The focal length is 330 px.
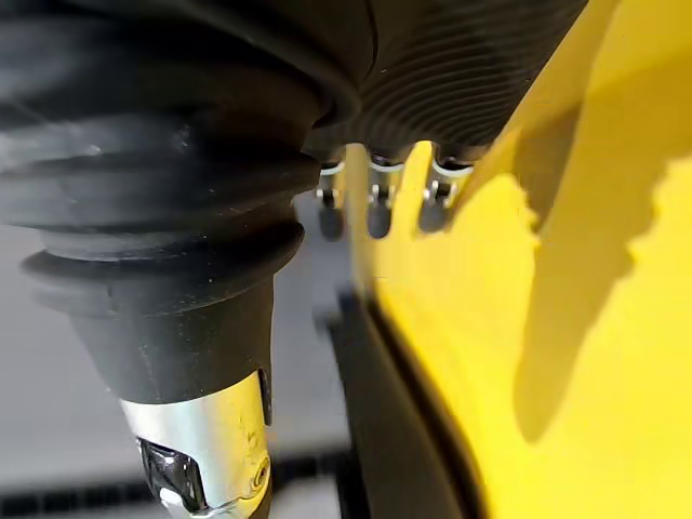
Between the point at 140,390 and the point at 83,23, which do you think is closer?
the point at 83,23

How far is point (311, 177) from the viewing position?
0.226ft

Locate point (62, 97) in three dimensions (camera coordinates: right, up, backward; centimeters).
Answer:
(-3.6, 2.3, -4.2)

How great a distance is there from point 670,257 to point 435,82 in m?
0.099

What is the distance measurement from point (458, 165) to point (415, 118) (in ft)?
0.147

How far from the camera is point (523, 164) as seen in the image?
15.9cm

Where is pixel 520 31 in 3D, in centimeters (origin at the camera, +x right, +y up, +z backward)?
(3.5, 4.7, -6.3)

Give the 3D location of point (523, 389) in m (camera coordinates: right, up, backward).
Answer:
(0.104, -0.066, -0.183)

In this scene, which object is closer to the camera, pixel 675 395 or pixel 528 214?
pixel 675 395

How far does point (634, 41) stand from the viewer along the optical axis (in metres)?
0.103

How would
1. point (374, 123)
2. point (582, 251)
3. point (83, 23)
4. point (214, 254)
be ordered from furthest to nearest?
point (582, 251) → point (374, 123) → point (214, 254) → point (83, 23)

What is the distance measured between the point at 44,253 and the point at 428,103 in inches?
3.53

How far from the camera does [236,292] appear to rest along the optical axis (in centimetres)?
6.5

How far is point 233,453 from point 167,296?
0.175ft

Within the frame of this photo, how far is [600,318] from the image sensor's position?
0.134m

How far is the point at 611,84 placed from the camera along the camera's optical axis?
113 millimetres

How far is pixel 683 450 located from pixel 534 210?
0.349 ft

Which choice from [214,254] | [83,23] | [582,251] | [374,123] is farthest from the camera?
[582,251]

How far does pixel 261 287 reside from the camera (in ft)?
0.243

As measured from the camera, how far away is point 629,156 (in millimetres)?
112

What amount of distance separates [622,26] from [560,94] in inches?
1.15

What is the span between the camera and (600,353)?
0.136 meters

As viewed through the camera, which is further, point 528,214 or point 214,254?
point 528,214
